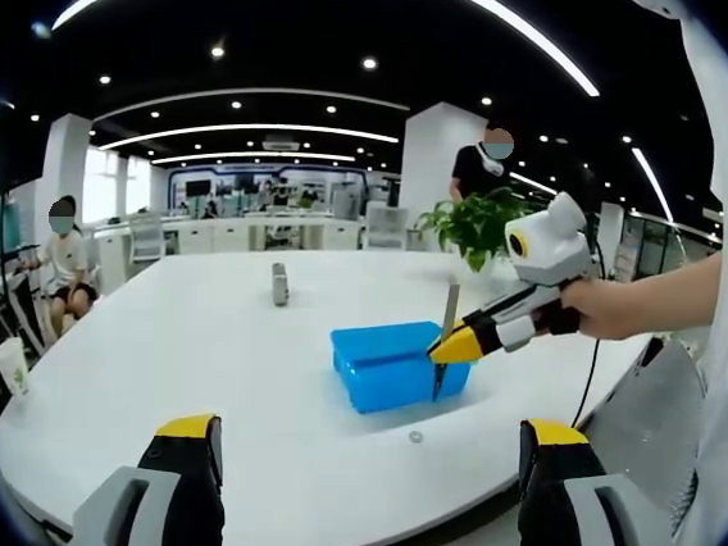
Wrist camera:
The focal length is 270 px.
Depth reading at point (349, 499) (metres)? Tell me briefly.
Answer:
About 0.165 metres from the camera.
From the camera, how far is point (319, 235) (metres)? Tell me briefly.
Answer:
3.026 metres.
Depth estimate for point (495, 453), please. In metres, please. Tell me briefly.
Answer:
About 0.210 metres from the camera.
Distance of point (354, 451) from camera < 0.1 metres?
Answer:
Nope.
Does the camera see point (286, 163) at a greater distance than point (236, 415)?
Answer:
Yep.
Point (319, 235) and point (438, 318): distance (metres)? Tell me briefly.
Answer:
Around 2.606 metres, point to point.
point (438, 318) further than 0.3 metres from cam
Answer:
Yep.
